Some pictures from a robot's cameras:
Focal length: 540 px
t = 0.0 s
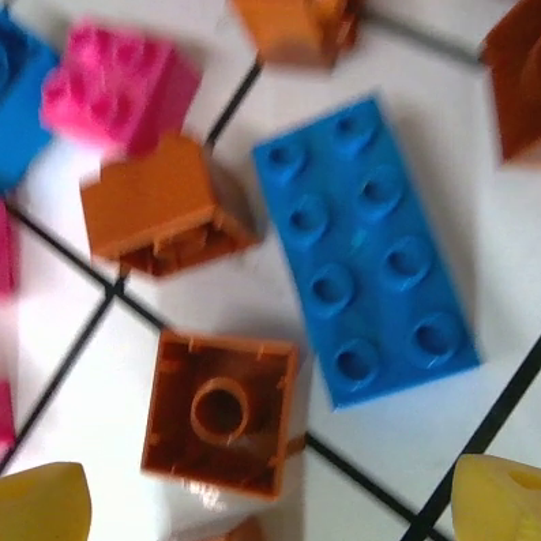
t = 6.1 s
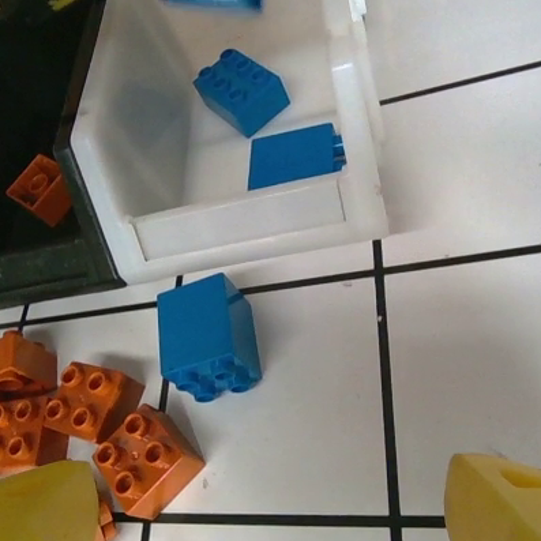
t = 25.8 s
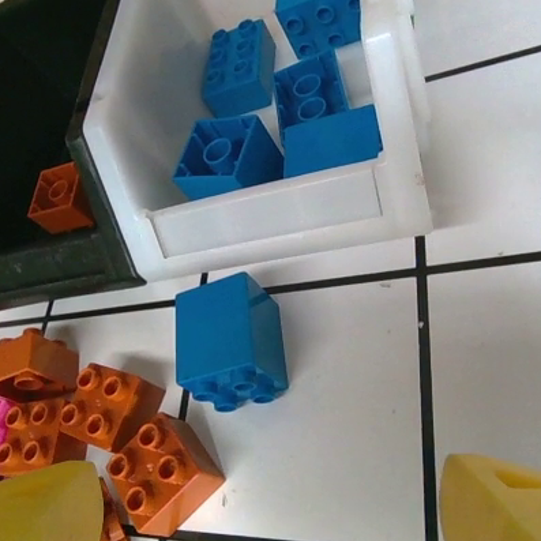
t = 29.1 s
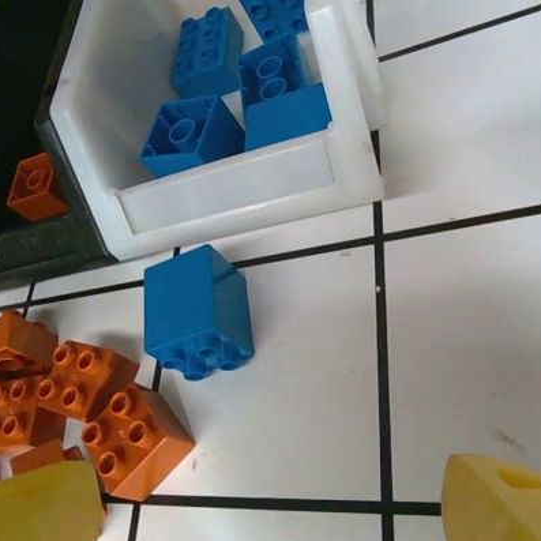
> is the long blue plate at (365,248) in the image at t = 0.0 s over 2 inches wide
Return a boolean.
false
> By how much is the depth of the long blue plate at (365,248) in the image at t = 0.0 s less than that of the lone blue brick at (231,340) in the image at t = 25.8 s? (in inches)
3.1
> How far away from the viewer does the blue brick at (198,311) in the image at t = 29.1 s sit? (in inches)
7.9
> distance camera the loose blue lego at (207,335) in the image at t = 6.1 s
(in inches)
8.4
